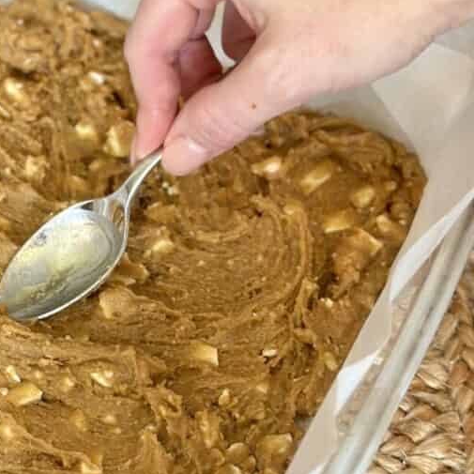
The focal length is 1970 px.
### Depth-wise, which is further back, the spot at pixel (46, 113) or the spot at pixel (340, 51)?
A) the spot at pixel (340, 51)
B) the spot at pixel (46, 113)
B

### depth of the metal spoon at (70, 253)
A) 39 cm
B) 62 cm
B

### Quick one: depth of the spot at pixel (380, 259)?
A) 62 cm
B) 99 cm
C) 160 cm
A

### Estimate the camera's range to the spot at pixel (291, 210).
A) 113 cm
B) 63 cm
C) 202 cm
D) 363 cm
B

